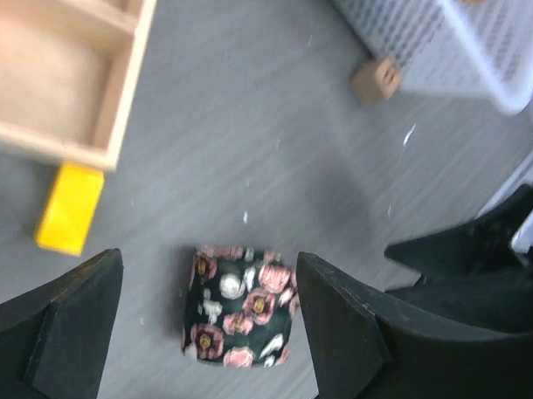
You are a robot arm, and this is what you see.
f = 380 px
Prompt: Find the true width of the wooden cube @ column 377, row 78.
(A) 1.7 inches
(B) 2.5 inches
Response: (A) 1.7 inches

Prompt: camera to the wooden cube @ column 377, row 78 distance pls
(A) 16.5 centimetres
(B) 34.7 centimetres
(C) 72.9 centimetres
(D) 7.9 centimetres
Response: (B) 34.7 centimetres

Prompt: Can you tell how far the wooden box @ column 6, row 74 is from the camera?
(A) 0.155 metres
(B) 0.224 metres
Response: (B) 0.224 metres

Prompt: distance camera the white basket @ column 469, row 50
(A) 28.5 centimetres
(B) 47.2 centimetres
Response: (A) 28.5 centimetres

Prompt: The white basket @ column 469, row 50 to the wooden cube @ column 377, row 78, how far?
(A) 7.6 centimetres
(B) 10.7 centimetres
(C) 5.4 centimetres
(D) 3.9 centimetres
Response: (A) 7.6 centimetres

